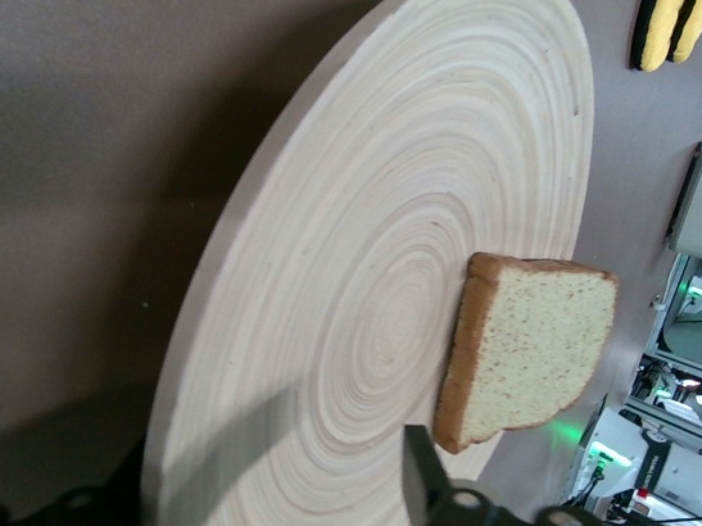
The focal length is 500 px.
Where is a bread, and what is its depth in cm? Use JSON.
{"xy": [537, 317], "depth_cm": 28.5}
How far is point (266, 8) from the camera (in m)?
0.139
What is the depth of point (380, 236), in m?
0.194
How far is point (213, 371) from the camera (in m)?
0.115
